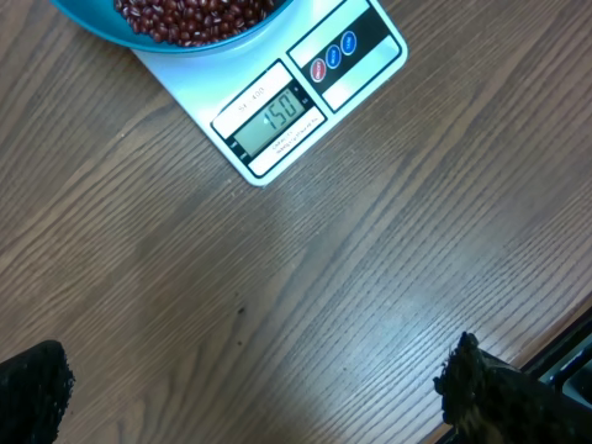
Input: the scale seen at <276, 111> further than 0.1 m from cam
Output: Yes
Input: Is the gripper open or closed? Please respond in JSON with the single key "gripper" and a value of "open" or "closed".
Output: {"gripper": "open"}
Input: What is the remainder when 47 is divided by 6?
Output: The remainder when 47 is divided by 6 is 5.
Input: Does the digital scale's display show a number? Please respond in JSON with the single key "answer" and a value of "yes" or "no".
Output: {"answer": "yes"}
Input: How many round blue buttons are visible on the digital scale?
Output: There are two round blue buttons visible on the scale.
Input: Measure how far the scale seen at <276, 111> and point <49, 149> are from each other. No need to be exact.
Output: 0.17 m
